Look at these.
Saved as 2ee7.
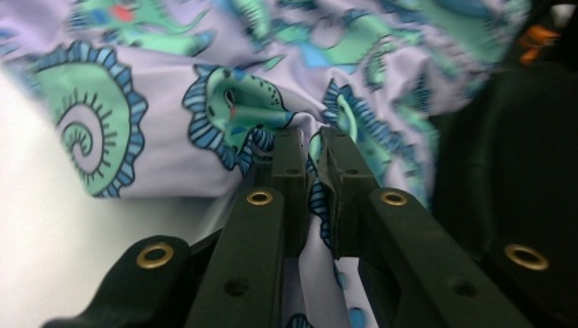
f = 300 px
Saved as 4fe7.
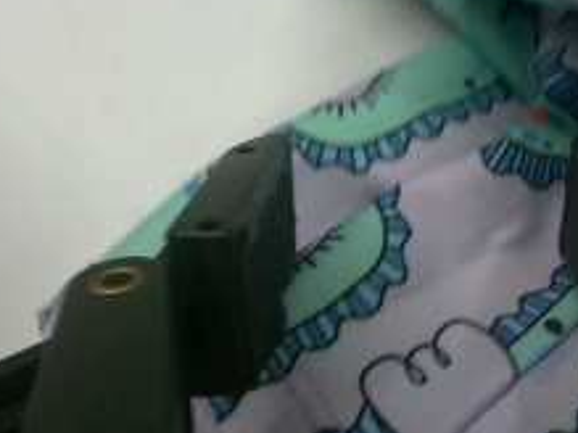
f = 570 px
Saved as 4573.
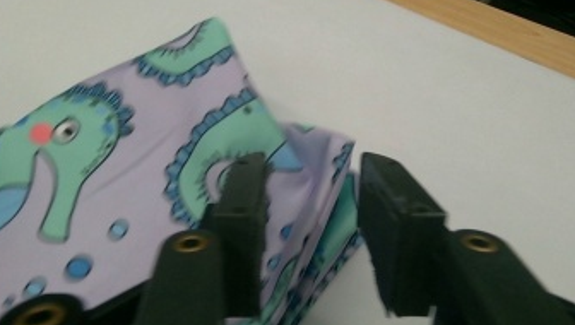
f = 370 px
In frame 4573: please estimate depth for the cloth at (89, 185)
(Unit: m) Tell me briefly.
Maybe 0.134 metres.

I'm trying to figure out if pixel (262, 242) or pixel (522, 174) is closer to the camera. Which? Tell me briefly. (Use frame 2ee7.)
It looks like pixel (262, 242) is nearer.

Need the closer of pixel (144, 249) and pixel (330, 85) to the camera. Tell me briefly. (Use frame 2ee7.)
Pixel (144, 249) sits closer.

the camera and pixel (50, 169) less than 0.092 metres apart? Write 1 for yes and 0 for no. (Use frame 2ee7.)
0

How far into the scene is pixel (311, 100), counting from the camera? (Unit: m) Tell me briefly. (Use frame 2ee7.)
Roughly 0.111 metres.

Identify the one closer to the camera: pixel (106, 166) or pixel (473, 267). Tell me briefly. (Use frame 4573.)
That's pixel (473, 267).

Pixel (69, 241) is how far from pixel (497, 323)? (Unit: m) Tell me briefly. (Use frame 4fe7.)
Looks like 0.093 metres.

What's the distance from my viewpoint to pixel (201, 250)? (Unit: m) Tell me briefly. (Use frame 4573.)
I'd say 0.068 metres.

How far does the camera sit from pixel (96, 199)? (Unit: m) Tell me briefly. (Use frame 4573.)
Maybe 0.133 metres.

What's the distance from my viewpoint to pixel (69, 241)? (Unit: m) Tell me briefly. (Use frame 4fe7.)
About 0.136 metres from the camera.

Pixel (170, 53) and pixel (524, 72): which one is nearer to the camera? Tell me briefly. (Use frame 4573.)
I'd say pixel (170, 53).

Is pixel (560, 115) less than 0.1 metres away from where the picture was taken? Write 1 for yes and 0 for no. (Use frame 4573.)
0

